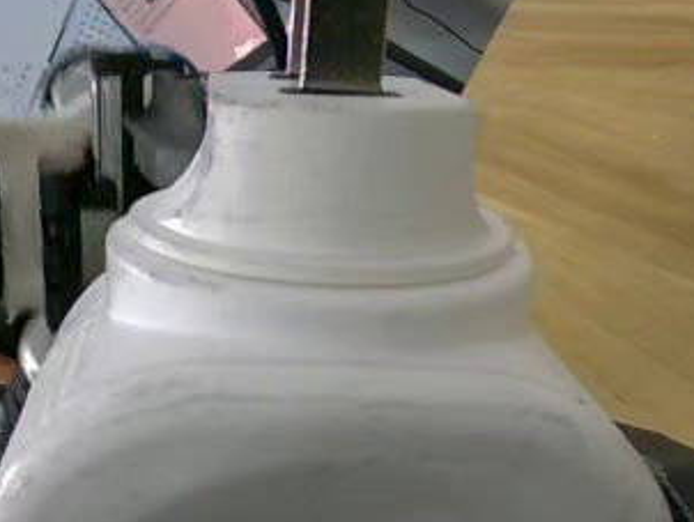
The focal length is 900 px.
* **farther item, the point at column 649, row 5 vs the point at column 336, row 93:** The point at column 649, row 5.
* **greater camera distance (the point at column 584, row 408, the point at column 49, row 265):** The point at column 49, row 265.
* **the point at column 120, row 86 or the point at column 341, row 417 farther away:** The point at column 120, row 86.
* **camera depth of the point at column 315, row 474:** 2.5 inches.
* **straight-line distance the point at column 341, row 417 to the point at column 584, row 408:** 0.7 inches.
